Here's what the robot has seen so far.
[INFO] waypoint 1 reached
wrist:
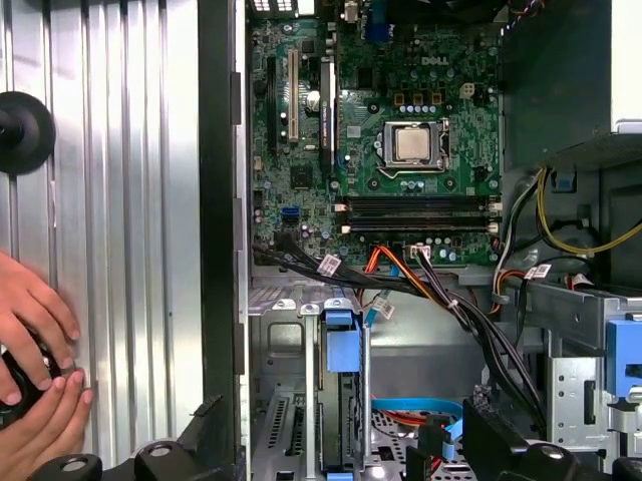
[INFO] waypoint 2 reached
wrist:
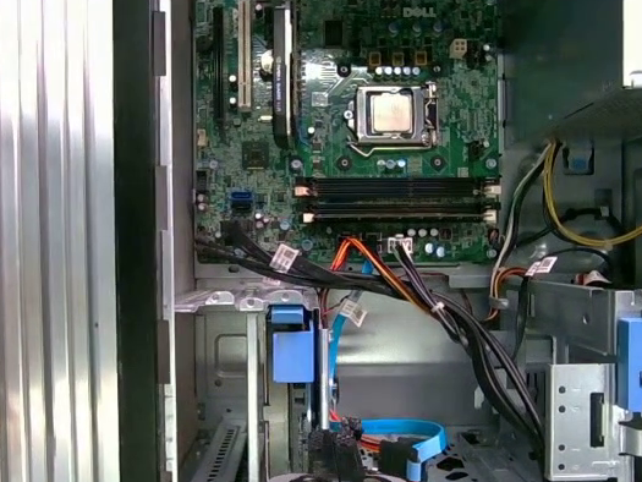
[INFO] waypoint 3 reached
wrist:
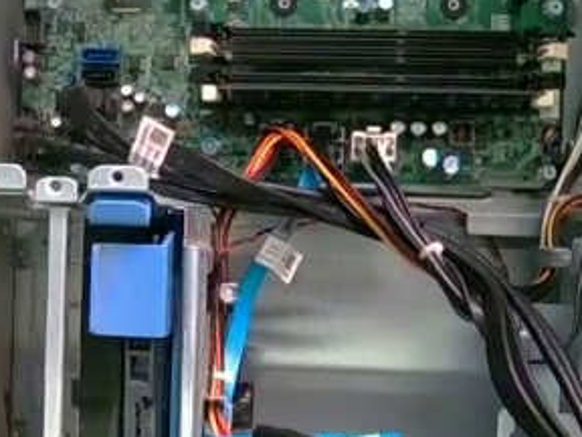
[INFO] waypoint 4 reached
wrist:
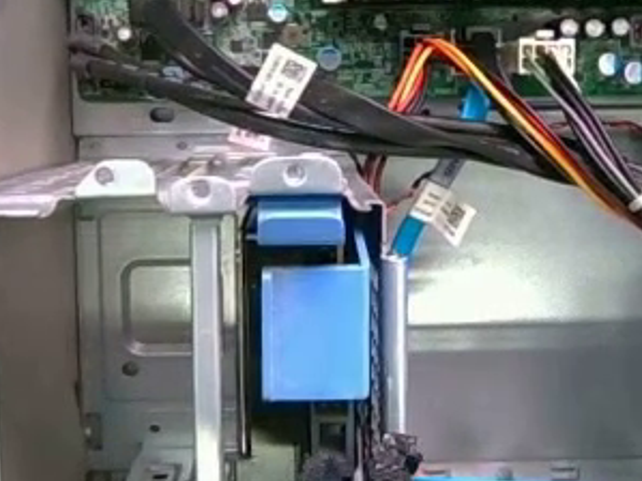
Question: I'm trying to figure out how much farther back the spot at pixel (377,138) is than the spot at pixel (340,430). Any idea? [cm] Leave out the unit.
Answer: 6.6

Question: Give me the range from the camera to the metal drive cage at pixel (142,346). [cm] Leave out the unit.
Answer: 32.5

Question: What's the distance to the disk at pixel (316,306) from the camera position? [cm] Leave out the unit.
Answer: 16.6

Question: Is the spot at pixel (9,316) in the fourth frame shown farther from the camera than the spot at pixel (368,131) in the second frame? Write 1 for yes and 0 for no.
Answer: 0

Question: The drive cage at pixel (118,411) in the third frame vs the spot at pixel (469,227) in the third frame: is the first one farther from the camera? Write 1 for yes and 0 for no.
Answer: 0

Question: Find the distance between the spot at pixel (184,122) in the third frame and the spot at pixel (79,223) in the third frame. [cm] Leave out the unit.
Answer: 14.4

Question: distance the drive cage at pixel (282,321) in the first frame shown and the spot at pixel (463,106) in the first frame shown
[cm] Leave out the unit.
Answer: 28.0

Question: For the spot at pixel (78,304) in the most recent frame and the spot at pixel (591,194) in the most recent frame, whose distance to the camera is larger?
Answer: spot at pixel (78,304) in the most recent frame

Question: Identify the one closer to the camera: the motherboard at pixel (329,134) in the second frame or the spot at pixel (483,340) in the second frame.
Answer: spot at pixel (483,340) in the second frame

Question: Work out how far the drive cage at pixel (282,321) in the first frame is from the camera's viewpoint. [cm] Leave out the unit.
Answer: 40.5

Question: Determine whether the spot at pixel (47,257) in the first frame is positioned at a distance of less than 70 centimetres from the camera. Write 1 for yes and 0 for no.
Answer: 1

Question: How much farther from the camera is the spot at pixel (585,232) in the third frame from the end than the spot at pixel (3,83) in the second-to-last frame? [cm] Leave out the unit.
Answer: 5.6

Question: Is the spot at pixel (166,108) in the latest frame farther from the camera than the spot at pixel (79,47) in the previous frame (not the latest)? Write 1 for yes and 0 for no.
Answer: 0

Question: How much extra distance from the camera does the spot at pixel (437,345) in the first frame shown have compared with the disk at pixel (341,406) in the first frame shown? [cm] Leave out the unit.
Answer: 15.3

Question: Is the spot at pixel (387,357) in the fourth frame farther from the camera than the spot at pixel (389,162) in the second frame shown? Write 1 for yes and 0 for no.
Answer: 0

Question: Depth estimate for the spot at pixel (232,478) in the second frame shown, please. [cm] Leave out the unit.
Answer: 29.0

